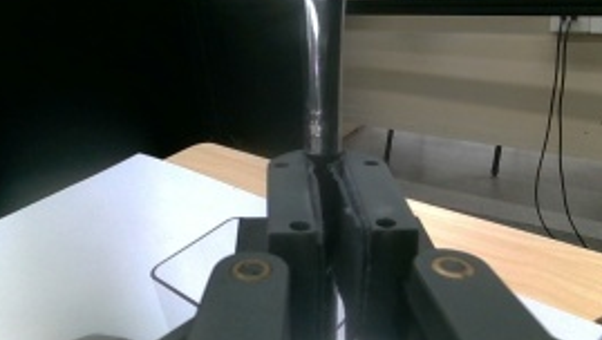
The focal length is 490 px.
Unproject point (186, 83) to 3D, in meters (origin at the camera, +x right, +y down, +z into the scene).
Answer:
(-0.377, -0.283, 1.576)

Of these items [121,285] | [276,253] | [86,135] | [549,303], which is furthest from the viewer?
[86,135]

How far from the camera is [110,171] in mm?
589

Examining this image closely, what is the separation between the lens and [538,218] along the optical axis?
1.556m

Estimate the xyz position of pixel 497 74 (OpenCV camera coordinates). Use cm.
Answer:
(55.5, -27.0, 139.8)

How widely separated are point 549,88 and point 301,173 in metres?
1.421

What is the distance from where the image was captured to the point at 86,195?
53.9 centimetres

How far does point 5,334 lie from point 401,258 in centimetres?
37.6

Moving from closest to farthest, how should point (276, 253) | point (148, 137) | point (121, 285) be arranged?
point (276, 253) → point (121, 285) → point (148, 137)

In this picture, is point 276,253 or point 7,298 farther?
point 7,298

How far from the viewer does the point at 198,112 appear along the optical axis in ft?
5.317

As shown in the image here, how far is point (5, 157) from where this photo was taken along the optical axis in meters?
1.158

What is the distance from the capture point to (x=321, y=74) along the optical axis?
0.087m

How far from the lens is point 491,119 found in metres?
1.468

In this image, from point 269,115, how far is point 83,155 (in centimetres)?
55.1

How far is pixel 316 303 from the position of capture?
80 millimetres

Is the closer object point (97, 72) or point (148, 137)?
point (97, 72)

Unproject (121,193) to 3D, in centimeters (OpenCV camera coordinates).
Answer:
(-20.0, 2.6, 53.2)

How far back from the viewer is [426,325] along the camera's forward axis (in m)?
0.065

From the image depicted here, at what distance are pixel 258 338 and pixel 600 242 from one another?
1.622 m

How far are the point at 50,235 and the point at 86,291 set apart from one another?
0.117m

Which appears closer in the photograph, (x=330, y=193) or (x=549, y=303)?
(x=330, y=193)

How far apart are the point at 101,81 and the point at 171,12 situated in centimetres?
32.7
